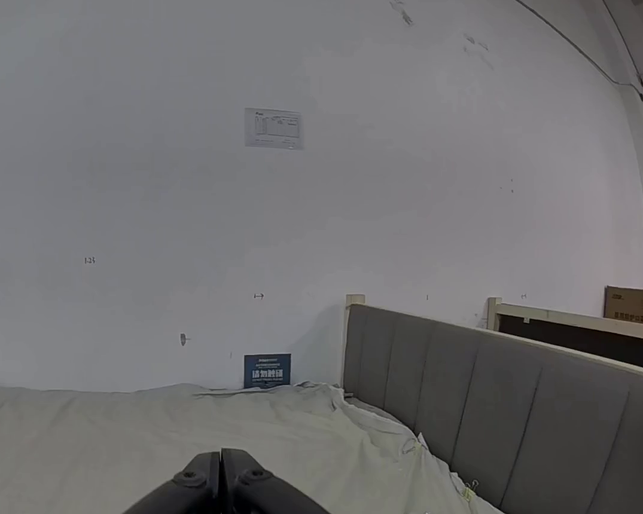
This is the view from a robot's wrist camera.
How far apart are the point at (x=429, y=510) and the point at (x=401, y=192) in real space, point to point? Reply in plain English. approx 119.2cm
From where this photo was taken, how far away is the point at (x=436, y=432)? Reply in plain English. That's 65.8cm.
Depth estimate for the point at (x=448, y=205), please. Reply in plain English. Maybe 152.4cm.
